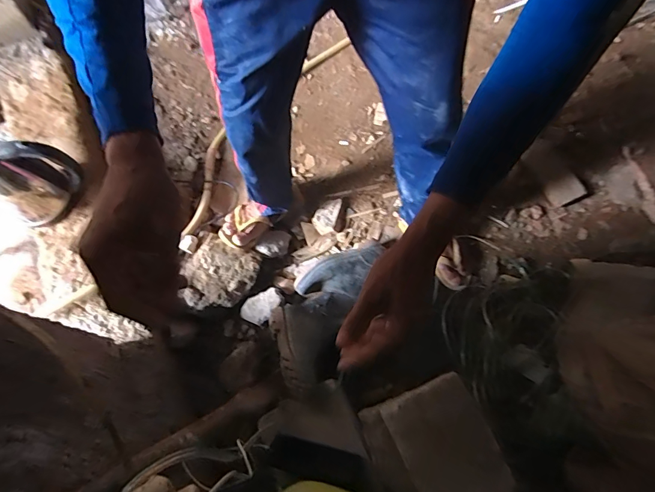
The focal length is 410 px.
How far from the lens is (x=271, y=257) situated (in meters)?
1.12

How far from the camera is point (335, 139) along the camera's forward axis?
4.220 feet

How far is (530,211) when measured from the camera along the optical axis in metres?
1.17

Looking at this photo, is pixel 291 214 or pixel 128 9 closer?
pixel 128 9

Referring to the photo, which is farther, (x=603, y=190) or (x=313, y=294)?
(x=603, y=190)

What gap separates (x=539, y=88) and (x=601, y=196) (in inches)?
39.03

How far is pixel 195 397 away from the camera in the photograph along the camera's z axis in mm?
926

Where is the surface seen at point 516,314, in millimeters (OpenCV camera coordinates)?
(470, 170, 1008)

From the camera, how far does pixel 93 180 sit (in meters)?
1.02

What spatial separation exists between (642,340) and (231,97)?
1046 millimetres

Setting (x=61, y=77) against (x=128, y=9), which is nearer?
(x=128, y=9)

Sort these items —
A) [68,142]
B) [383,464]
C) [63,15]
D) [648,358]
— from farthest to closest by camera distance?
[68,142] → [648,358] → [383,464] → [63,15]

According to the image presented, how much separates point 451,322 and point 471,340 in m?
0.06

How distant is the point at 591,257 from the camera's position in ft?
3.62

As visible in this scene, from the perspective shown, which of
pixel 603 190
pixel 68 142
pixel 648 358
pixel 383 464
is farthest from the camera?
pixel 603 190

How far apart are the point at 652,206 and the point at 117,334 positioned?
4.863ft

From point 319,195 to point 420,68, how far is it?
0.60 meters

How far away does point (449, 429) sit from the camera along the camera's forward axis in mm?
687

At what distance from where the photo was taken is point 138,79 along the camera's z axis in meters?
0.35

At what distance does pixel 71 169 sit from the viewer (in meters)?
0.94

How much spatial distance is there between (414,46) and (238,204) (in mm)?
681

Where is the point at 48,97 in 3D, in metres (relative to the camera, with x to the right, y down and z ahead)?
(-0.780, -0.415, 1.134)

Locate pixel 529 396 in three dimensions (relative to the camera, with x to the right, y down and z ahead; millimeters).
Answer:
(499, 373, 1003)
